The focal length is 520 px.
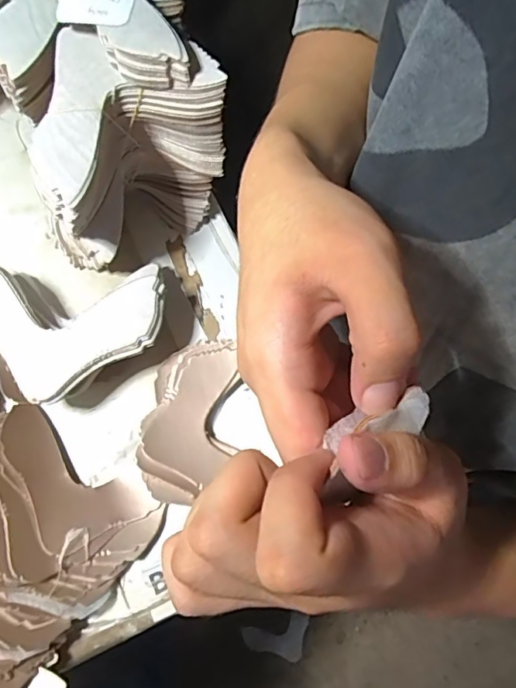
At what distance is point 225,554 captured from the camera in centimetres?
16.7

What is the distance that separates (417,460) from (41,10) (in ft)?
1.280

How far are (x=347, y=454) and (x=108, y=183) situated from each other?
0.342 metres

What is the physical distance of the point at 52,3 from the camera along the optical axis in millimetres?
348

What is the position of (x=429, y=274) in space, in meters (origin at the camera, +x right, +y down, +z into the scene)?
(0.086, -0.037, 0.272)

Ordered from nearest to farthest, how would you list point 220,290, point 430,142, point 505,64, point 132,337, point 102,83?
point 505,64 < point 430,142 < point 102,83 < point 132,337 < point 220,290

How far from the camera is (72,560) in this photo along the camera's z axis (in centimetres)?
39.6

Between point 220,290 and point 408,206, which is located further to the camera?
point 220,290

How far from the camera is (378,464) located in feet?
0.558

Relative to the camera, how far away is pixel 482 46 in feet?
0.703

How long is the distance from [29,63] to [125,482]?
0.333m

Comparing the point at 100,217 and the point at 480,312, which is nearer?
the point at 480,312

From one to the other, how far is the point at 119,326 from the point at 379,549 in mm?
287

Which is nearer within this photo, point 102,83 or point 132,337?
point 102,83

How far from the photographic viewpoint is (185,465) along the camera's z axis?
1.425ft

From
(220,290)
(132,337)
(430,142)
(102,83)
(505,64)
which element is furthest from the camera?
(220,290)

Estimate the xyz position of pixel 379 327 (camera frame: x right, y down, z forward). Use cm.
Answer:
(3.8, -0.6, 17.2)

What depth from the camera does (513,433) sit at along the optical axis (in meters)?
0.253

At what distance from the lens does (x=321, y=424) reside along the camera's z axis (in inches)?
7.63

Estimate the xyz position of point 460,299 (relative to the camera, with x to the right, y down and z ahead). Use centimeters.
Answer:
(9.7, -2.3, 26.4)

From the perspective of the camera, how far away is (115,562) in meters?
0.413

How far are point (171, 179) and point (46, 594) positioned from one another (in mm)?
362

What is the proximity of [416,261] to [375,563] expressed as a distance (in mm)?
161
